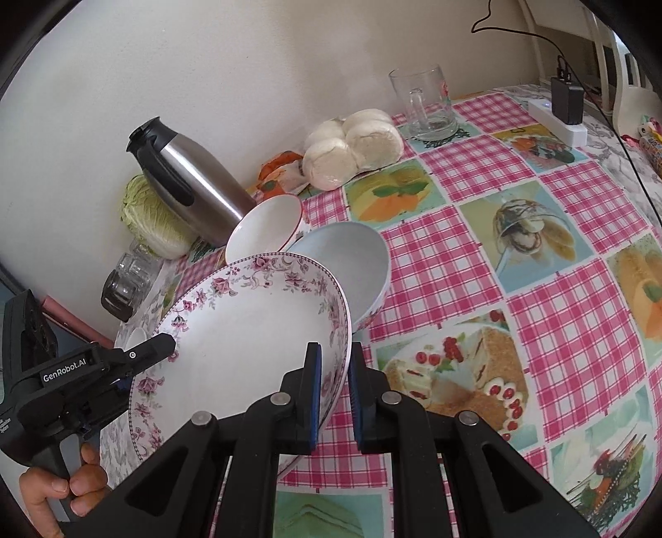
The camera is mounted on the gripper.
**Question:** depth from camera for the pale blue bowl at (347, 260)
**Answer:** 23.7 cm.

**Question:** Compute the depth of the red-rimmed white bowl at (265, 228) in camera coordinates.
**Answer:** 32.8 cm.

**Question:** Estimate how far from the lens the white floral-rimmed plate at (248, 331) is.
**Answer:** 18.7 cm.

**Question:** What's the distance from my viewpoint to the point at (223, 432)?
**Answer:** 6.6 cm.

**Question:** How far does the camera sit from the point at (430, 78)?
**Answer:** 23.8 cm.

